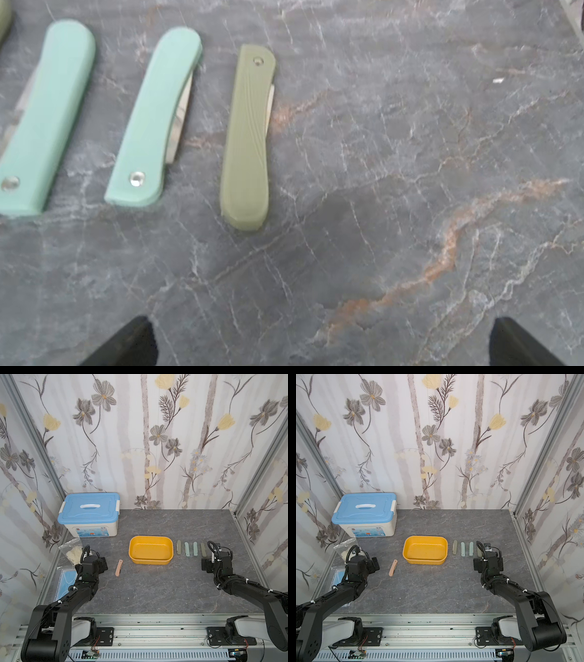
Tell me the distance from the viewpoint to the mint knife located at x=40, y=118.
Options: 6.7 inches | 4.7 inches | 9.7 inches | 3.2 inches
6.7 inches
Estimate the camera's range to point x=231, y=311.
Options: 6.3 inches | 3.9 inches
6.3 inches
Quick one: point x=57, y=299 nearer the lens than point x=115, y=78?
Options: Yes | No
Yes
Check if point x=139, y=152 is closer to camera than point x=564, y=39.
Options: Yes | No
Yes
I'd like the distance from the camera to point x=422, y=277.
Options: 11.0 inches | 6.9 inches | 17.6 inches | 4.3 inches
6.9 inches
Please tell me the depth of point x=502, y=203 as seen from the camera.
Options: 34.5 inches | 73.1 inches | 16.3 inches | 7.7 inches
7.7 inches
